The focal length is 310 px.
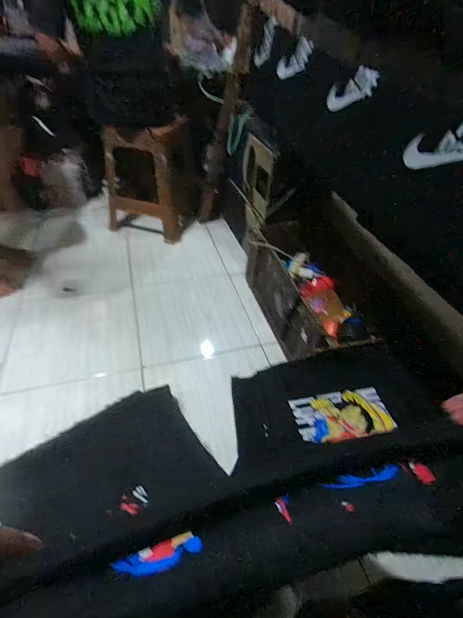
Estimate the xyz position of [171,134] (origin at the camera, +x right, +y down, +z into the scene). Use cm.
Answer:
(-24.2, -70.7, 126.9)

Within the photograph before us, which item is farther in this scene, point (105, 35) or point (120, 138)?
point (120, 138)

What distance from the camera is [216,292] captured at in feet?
4.21

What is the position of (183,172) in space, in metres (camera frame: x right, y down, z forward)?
(-0.231, -0.651, 1.490)

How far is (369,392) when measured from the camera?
0.83m

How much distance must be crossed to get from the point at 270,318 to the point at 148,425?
0.58 m

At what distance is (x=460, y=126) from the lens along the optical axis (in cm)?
44.1

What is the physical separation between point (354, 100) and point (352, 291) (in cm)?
55.3

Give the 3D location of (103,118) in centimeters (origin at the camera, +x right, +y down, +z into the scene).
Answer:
(-50.2, -74.2, 122.0)

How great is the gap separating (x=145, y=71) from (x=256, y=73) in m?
0.40

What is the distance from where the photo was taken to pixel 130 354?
1020mm

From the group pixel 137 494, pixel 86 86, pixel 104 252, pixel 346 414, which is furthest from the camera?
pixel 104 252

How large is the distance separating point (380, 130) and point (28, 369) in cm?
113.1

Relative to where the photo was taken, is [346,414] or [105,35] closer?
[346,414]

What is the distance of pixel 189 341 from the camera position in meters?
1.07

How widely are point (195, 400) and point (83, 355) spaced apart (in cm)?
39.5

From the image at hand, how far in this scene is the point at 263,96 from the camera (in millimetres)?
1155

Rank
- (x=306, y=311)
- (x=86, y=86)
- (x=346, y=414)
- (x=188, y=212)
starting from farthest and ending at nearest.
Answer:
1. (x=188, y=212)
2. (x=86, y=86)
3. (x=306, y=311)
4. (x=346, y=414)

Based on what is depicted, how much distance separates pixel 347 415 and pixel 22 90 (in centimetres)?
204.6

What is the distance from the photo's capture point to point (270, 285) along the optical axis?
3.770 ft

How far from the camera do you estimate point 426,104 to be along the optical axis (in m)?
0.51

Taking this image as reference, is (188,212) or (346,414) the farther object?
(188,212)

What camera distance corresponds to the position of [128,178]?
4.715 feet
